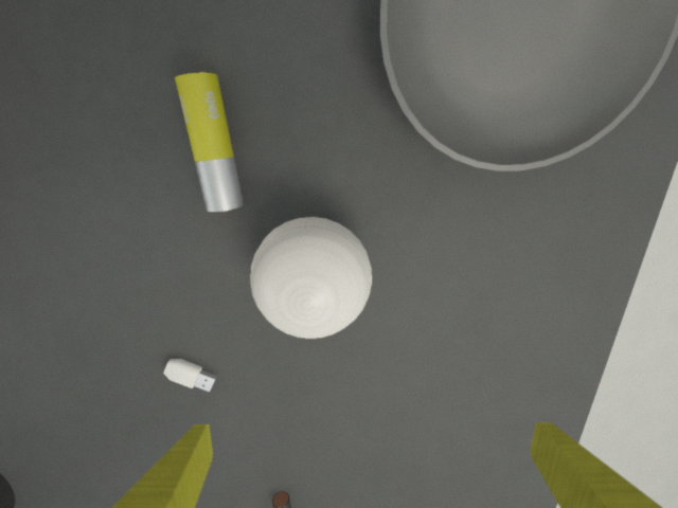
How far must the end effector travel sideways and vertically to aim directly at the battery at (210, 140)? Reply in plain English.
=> The horizontal and vertical correction to target the battery at (210, 140) is 0.07 m to the left and 0.07 m up.
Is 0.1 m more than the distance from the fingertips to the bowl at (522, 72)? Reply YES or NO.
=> NO
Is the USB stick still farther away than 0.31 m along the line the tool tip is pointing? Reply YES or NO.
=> NO
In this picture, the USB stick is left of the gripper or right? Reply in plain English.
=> The USB stick lies to the gripper's left.
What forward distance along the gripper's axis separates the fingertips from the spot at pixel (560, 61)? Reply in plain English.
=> In the pointing direction, the distance still to close between the jaws and the spot at pixel (560, 61) is 0.14 m.
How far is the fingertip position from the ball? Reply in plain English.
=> The ball sits 0.09 m from the gripper's fingertips.
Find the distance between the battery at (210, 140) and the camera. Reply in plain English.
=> In camera coordinates, the battery at (210, 140) has a depth of 0.19 m.
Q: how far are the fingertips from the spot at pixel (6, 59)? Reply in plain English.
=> The separation between the fingertips and the spot at pixel (6, 59) measures 0.26 m.
